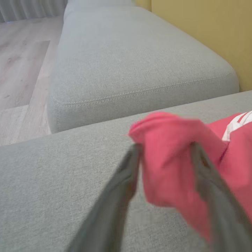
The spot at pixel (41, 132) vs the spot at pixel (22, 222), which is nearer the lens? spot at pixel (22, 222)
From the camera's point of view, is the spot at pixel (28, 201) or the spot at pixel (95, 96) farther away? spot at pixel (95, 96)
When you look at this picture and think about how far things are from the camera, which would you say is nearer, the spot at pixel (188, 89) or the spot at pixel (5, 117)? spot at pixel (188, 89)
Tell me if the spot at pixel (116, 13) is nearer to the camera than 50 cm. no
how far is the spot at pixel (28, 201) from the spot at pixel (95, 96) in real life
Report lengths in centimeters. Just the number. 27.8
